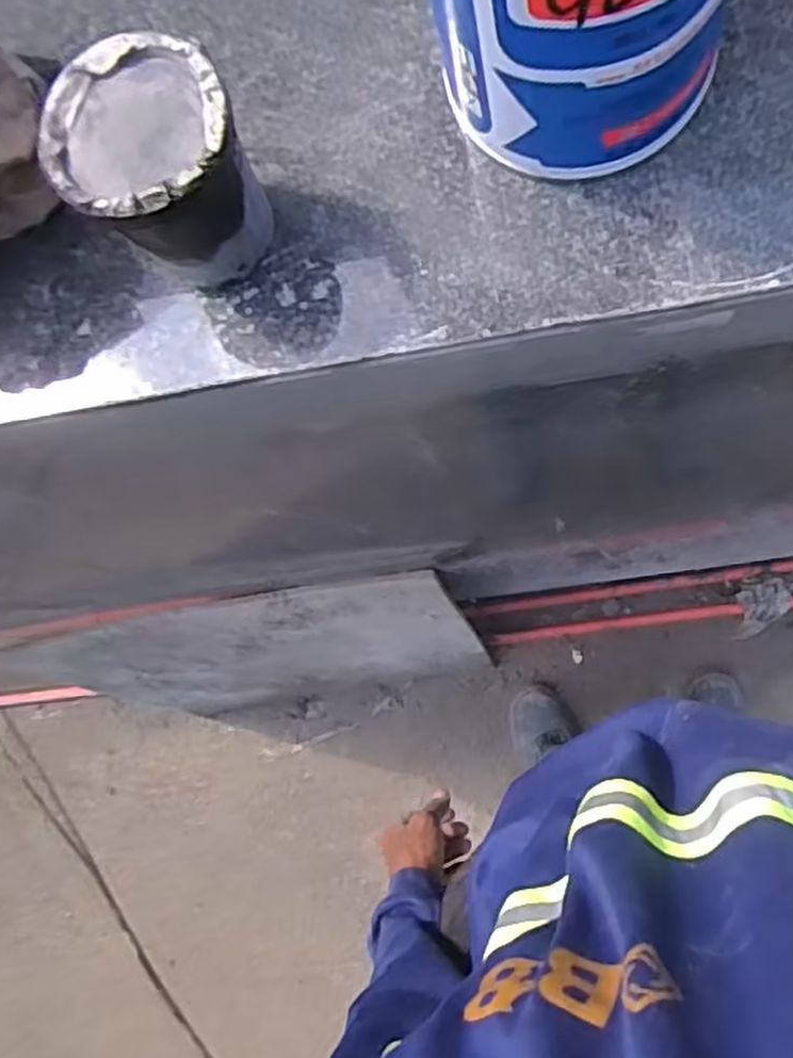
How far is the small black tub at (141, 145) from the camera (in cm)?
29.3
